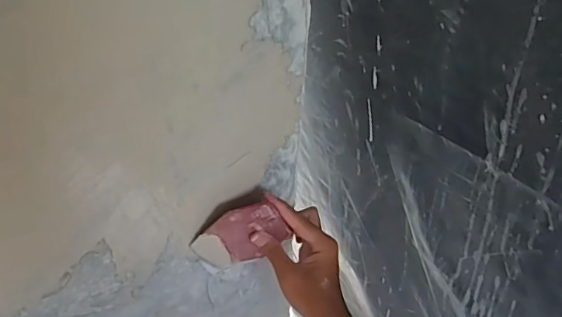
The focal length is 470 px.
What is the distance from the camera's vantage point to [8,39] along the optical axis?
0.919 ft

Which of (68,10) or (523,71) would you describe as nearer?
(68,10)

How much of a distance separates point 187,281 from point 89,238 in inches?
5.41

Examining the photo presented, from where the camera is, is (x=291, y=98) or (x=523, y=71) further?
(x=291, y=98)

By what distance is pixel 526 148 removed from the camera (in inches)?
16.00

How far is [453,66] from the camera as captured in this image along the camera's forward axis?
0.427 metres

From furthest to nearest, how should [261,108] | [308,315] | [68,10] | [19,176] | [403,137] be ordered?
1. [403,137]
2. [308,315]
3. [261,108]
4. [19,176]
5. [68,10]

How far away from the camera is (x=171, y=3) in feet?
1.091

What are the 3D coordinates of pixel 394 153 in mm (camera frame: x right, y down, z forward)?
(138, -6, 565)

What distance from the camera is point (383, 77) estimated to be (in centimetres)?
50.5

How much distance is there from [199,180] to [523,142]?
0.290m

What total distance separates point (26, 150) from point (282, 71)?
0.735 ft

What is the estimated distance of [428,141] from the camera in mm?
507

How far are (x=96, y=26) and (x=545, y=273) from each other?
0.456 metres

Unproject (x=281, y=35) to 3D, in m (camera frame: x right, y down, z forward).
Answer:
(0.000, -0.109, 0.412)

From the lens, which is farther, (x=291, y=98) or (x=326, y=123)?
(x=326, y=123)

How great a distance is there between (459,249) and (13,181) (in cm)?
47.4

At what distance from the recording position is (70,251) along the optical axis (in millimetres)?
384

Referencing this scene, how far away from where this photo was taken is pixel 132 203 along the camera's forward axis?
39.9 cm

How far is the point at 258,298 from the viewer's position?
1.947ft

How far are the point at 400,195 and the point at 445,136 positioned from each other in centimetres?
13.8

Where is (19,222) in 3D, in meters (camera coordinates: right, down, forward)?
(-0.194, 0.048, 0.346)

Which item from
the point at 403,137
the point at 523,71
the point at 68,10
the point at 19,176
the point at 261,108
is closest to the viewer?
the point at 68,10
